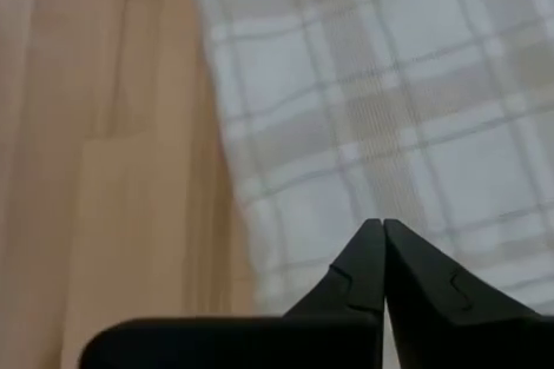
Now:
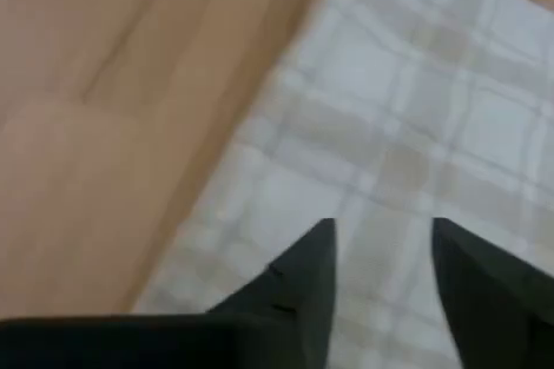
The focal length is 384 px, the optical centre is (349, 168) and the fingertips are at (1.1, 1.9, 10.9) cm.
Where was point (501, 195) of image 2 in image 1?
[469, 71]
